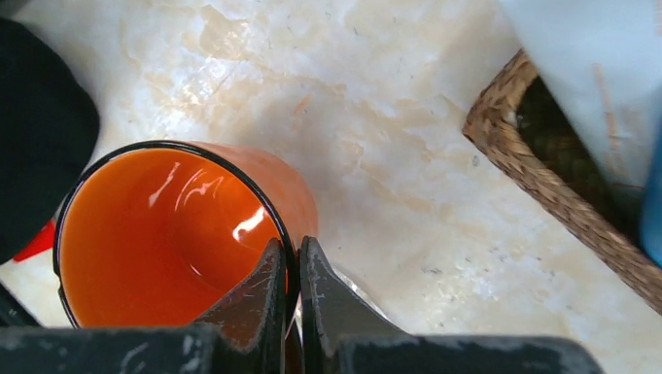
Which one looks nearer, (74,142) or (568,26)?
(568,26)

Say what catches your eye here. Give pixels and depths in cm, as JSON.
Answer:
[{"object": "white wedge tube", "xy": [624, 69], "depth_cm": 13.1}]

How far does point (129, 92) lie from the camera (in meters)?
0.263

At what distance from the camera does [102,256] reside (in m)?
0.158

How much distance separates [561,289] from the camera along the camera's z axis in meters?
0.246

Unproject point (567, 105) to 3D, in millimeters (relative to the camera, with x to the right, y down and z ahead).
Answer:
(87, -30, 159)

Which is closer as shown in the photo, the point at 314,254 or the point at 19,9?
the point at 314,254

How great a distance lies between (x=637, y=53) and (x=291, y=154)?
17.3 centimetres

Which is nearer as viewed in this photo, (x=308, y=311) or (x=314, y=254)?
(x=308, y=311)

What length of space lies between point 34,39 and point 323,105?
18.6 centimetres

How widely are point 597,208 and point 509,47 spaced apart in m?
0.100

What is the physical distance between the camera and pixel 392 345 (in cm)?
3.3

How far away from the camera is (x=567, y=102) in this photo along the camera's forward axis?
0.517ft

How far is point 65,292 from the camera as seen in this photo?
0.471ft

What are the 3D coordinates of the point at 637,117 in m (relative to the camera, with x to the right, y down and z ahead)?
(0.102, -0.023, 0.145)

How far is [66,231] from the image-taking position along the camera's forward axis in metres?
0.144

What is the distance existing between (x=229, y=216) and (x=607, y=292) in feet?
0.698

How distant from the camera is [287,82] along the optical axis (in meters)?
0.250
